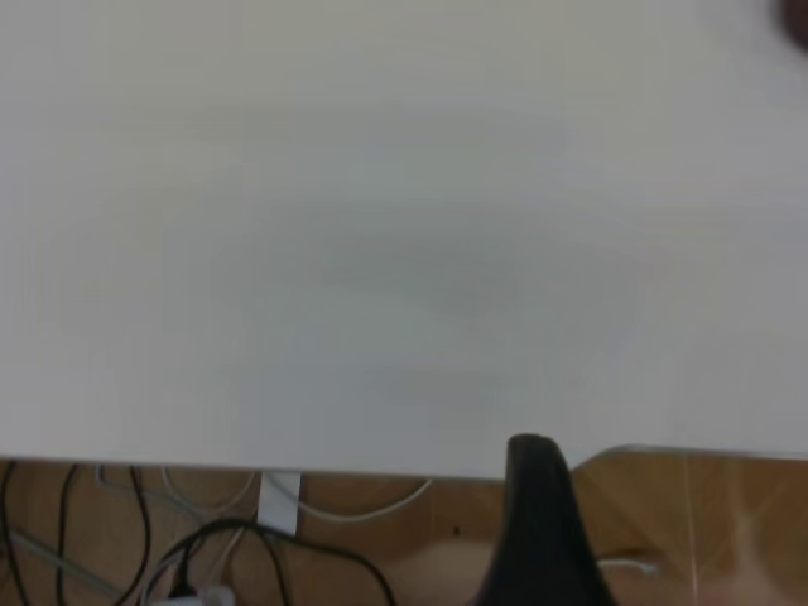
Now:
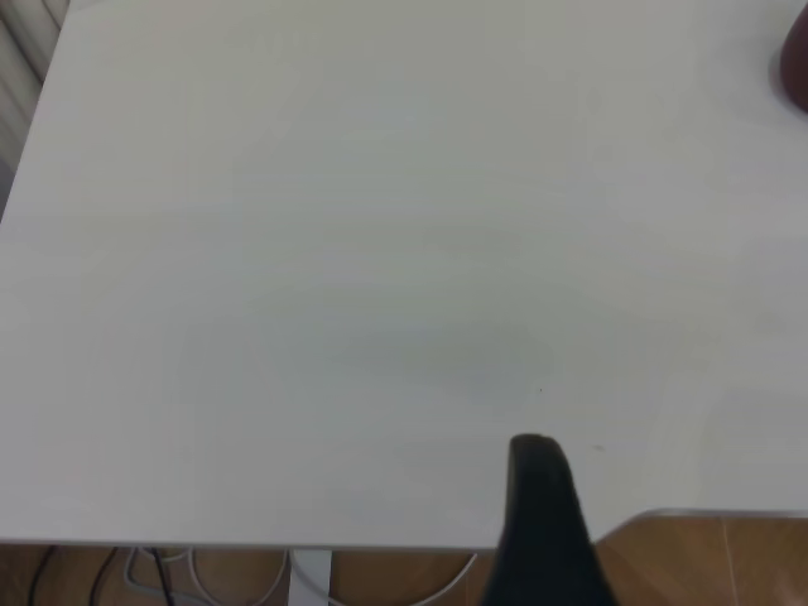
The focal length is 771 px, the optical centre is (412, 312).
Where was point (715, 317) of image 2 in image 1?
[698, 257]
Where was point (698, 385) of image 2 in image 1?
[676, 325]
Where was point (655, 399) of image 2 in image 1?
[633, 337]
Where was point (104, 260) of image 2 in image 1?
[74, 170]
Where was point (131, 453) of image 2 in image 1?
[106, 372]
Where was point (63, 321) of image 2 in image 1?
[33, 232]
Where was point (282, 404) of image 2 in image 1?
[260, 328]
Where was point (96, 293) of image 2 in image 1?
[67, 204]
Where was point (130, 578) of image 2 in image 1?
[102, 478]
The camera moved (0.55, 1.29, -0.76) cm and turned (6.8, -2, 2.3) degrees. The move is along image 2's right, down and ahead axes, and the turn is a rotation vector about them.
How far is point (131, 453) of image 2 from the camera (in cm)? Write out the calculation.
Same point in image 1: (106, 372)
Lens distortion: small
Corrected for the turn = (106, 372) rotated by (-6.8, 2, -2.3) degrees = (136, 476)
Parallax in y = 476 - 453 = 23 px
Pixels from centre = 476 - 312 = 164 px
Depth = (focal length * move down - pixels from centre * move ahead) / parallax = (771 * 1.29 - 164 * (-0.76)) / 23 = (994.59 - (-124.64)) / 23 = 1119.23 / 23 = 48.7 cm
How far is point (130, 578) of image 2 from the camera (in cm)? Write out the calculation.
Same point in image 1: (102, 478)
Lens distortion: small
Corrected for the turn = (102, 478) rotated by (-6.8, 2, -2.3) degrees = (132, 586)
Parallax in y = 586 - 578 = 8 px, too small to triangulate
Depth ≈ 134.9 cm
